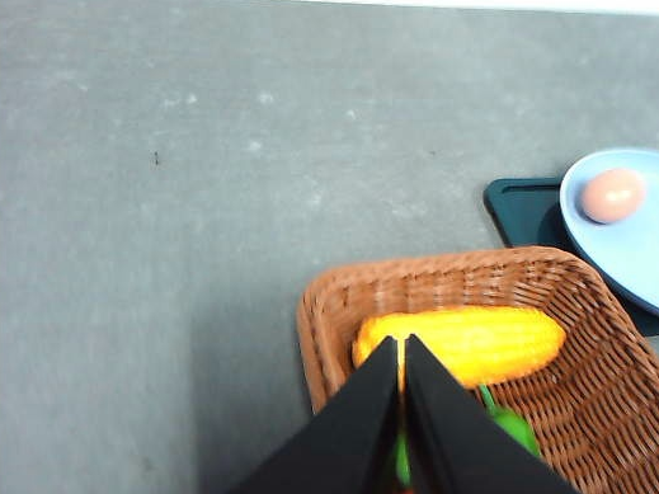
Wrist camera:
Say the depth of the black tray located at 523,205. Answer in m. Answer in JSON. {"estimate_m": 0.514}
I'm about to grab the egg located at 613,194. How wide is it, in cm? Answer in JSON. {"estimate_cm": 5.6}
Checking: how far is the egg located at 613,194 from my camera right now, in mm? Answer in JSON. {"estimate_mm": 487}
